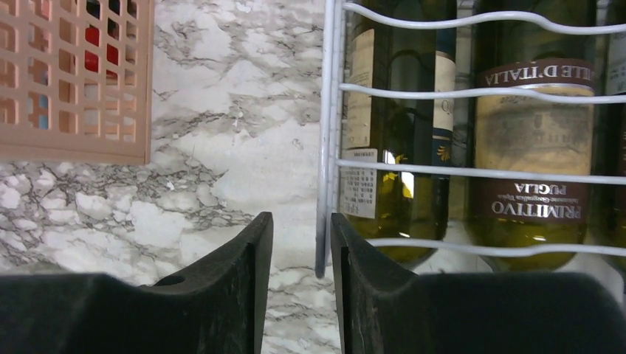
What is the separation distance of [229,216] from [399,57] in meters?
0.20

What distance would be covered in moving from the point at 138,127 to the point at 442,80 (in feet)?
0.84

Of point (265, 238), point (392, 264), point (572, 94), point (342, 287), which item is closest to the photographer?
point (392, 264)

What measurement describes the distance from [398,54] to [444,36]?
0.03 m

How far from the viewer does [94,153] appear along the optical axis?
0.24 meters

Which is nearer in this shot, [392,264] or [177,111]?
[392,264]

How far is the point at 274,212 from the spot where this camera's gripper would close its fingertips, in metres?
0.15

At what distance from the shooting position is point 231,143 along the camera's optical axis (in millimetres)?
297

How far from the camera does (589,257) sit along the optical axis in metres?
0.27

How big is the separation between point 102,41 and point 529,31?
0.992ft

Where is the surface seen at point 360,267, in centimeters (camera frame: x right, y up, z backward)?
(1.2, -2.3, -8.4)

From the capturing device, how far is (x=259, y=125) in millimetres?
294

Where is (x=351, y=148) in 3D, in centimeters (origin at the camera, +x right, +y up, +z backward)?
(2.4, 2.0, -21.4)

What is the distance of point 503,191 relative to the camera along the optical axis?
0.20m

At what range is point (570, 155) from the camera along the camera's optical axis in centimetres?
19.4

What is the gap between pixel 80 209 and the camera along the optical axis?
312 millimetres

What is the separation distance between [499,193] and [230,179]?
218 mm

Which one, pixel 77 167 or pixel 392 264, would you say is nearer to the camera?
pixel 392 264

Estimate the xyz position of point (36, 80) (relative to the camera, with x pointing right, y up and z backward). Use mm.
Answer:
(-170, 60, -194)

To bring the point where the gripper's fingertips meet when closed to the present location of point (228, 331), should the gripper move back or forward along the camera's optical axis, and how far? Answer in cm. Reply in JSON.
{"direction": "back", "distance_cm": 7.2}

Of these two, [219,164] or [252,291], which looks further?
[219,164]

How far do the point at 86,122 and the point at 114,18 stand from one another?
0.09 m

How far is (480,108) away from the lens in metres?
0.22

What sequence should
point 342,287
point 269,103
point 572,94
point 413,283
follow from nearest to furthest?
point 413,283 → point 342,287 → point 572,94 → point 269,103

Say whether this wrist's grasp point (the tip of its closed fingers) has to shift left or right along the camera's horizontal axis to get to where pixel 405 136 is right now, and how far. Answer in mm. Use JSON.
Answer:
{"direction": "right", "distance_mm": 63}

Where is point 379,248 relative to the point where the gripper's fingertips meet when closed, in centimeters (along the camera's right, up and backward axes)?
(4.8, -2.6, -6.0)

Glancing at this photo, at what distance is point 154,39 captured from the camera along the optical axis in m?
0.30
